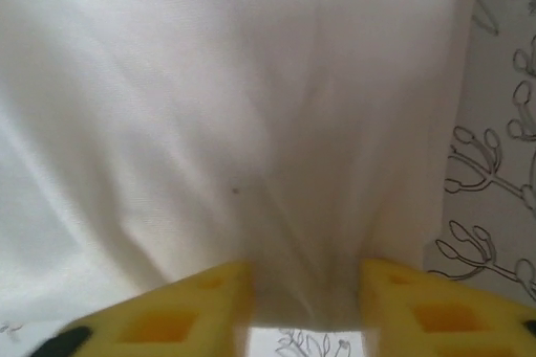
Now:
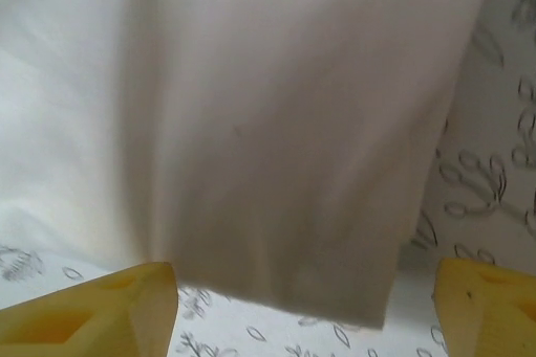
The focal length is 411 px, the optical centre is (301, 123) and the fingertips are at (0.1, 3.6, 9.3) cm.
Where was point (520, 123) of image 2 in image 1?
[515, 95]
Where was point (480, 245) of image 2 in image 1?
[476, 221]
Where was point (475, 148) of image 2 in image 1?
[470, 121]
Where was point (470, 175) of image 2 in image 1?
[465, 149]
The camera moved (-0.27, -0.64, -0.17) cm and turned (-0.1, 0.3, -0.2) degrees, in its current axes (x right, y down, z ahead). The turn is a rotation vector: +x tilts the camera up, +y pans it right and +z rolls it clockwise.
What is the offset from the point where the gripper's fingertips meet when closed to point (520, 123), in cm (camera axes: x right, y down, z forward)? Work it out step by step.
Match in image 1: (515, 95)
Lens distortion: small
With the camera's turn undone = (515, 95) rotated by (0.1, -0.3, 0.2) degrees = (512, 95)
Shift in y = 95 - 123 = -28 px
Pixels from centre = 95 - 123 = -28 px
Depth = (focal length * move down - pixels from centre * move ahead) / shift = (411 * (-0.64) - (-28) * (-0.17)) / (-28) = (-263.04 - 4.76) / (-28) = -267.8 / (-28) = 9.6 cm
Right of the camera = (x - centre x) * depth / focal length = (520 - 301) * 9.6 / 411 = 5.1 cm
Down from the camera = (y - centre y) * depth / focal length = (123 - 123) * 9.6 / 411 = 0.0 cm
From the fingertips = (right, down, depth) - fingertips = (5.1, 0.0, 9.6) - (0.1, 3.6, 9.3) = (5.0, -3.6, 0.3) cm
Between the fingers? no
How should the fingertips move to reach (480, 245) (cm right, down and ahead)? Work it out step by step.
Match in image 1: (476, 221)
Lens distortion: small
With the camera's turn undone = (476, 221) rotated by (0.1, -0.3, 0.2) degrees = (473, 221)
Shift in y = 221 - 245 = -24 px
Pixels from centre = 221 - 123 = 98 px
Depth = (focal length * move down - pixels from centre * move ahead) / shift = (411 * (-0.64) - 98 * (-0.17)) / (-24) = (-263.04 - (-16.66)) / (-24) = -246.38 / (-24) = 10.3 cm
Right of the camera = (x - centre x) * depth / focal length = (480 - 301) * 10.3 / 411 = 4.5 cm
Down from the camera = (y - centre y) * depth / focal length = (245 - 123) * 10.3 / 411 = 3.1 cm
From the fingertips = (right, down, depth) - fingertips = (4.5, 3.1, 10.3) - (0.1, 3.6, 9.3) = (4.4, -0.5, 1.0) cm
Between the fingers? maybe
